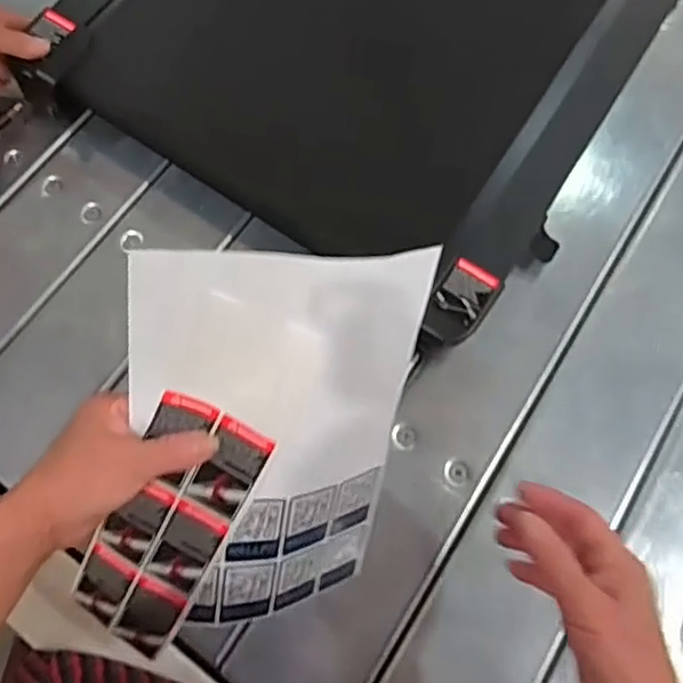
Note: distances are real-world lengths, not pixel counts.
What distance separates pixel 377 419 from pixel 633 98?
0.50 meters

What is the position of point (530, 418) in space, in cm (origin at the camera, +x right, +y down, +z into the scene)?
(15.4, 6.0, 63.0)

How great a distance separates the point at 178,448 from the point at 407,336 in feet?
0.48

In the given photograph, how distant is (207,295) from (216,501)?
0.441 ft

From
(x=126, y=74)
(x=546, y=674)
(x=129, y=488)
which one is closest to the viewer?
(x=129, y=488)

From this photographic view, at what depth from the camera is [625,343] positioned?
665 millimetres

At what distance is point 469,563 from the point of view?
1.906ft

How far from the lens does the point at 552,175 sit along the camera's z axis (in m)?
0.61

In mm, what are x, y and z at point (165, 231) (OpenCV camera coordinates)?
(-169, -106, 630)

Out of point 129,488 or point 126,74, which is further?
point 126,74

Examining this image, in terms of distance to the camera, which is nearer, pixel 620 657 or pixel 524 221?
pixel 620 657

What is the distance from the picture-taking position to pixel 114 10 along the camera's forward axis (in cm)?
64.2

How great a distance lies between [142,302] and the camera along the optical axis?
359 millimetres

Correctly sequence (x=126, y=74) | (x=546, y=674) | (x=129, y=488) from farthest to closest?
(x=126, y=74), (x=546, y=674), (x=129, y=488)

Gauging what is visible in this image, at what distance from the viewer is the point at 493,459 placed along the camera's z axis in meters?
0.61

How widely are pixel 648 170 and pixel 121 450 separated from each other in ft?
1.94

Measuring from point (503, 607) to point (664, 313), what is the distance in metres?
0.30

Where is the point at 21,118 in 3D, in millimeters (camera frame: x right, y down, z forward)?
(-326, -227, 644)

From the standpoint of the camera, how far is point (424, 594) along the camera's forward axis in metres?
0.58

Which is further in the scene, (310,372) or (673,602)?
(673,602)

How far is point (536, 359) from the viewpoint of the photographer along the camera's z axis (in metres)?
0.65

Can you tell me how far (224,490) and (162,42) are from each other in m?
0.49

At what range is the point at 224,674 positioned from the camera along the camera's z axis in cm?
54.0
